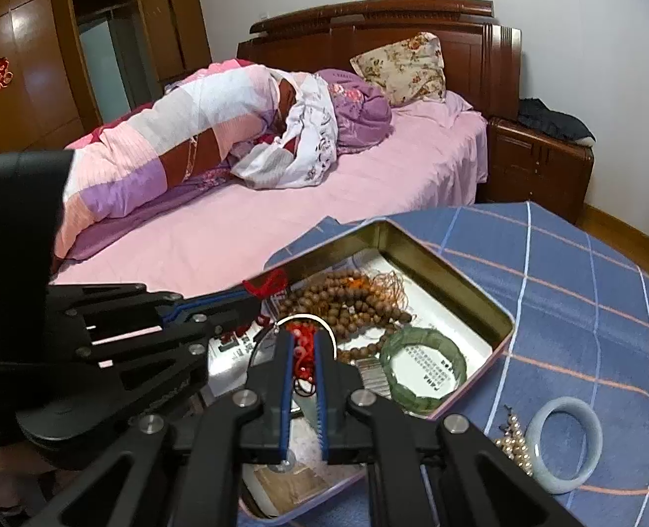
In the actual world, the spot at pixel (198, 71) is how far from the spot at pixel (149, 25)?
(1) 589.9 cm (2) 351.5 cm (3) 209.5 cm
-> 3
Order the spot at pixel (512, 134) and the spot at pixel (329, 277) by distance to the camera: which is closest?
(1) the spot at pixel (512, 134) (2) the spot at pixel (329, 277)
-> 2
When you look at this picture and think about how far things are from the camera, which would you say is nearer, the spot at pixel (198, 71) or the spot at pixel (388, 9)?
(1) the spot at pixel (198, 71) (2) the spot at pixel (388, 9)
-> 1
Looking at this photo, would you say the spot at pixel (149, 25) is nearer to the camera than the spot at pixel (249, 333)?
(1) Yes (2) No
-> 2
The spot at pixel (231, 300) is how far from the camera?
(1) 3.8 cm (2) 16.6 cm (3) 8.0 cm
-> 2
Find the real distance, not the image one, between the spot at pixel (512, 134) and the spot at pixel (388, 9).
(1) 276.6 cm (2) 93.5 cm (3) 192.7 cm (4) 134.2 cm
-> 2
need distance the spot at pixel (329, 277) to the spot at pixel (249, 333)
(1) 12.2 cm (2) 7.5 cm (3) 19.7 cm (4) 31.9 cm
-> 2
